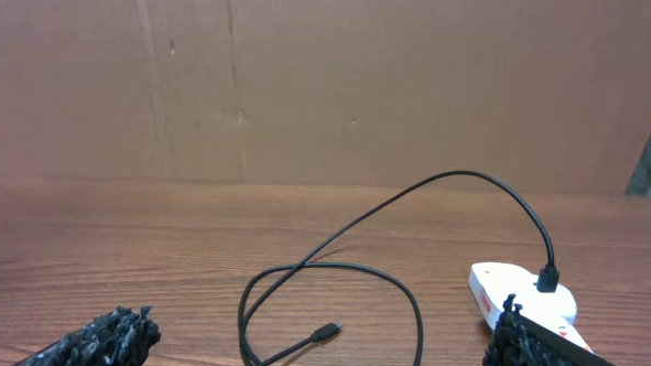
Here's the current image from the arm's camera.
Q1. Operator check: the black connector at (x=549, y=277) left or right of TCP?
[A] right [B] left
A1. A

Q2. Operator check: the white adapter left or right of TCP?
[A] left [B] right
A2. B

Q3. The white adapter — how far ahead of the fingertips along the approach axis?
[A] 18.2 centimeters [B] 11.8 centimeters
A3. A

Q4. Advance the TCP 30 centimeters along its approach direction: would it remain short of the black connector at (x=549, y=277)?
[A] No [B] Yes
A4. A

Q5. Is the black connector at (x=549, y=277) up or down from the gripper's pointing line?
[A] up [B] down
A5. B

